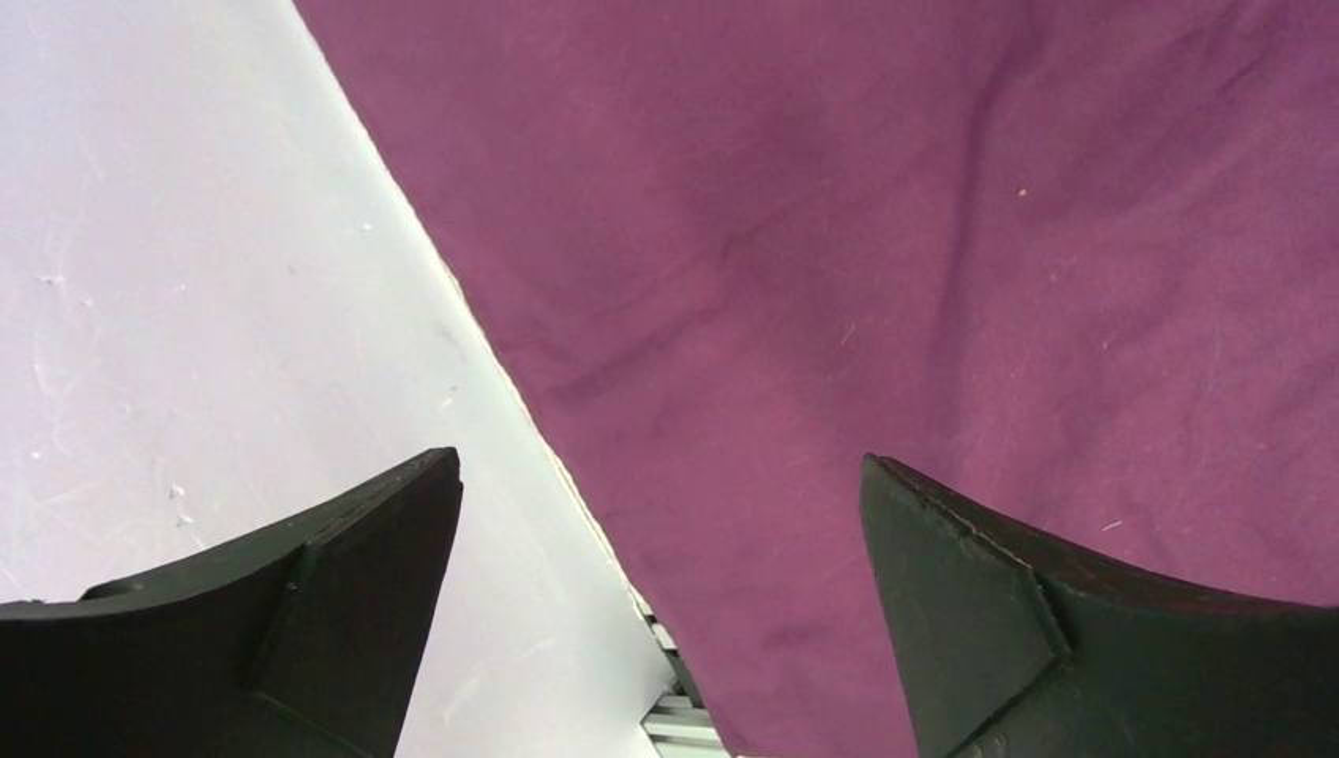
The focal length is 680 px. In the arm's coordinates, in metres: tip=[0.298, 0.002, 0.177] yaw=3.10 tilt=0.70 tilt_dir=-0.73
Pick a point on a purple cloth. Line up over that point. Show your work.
Purple cloth: pixel (932, 232)
Spot straight below the gripper: (880, 281)
Error right in the picture ≈ 0.017 m
Error up in the picture ≈ 0.022 m
Picture right, in the arm's axes = (cos(yaw), sin(yaw)) = (cos(3.10), sin(3.10)) = (-0.999, 0.042)
Picture up, in the arm's axes = (-sin(yaw), cos(yaw)) = (-0.042, -0.999)
Move = error right × picture right + error up × picture up = 0.017 × (-0.999, 0.042) + 0.022 × (-0.042, -0.999) = (-0.018, -0.021) m
Target = tip + move = (0.298, 0.002) + (-0.018, -0.021) = (0.280, -0.019) m
Distance to move = √((-0.018)² + (-0.021)²) = 0.028 m
Lined up to begin with (within 0.02 m)? 0.028 ≥ 0.02, so no
